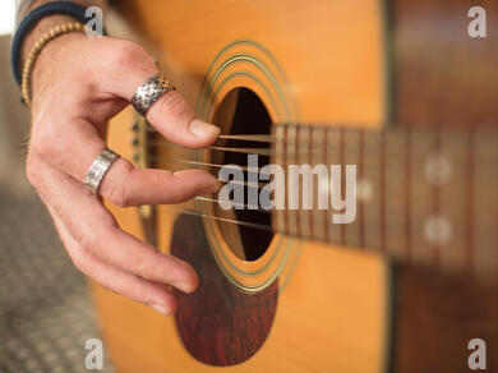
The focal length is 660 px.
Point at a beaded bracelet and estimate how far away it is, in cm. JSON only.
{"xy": [38, 50], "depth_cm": 41.4}
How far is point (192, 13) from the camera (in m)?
0.383
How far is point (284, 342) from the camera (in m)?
0.342
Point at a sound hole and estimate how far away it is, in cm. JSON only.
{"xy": [243, 124], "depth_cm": 35.6}
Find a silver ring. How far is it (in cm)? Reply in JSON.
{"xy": [100, 169], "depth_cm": 33.1}
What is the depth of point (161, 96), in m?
0.328
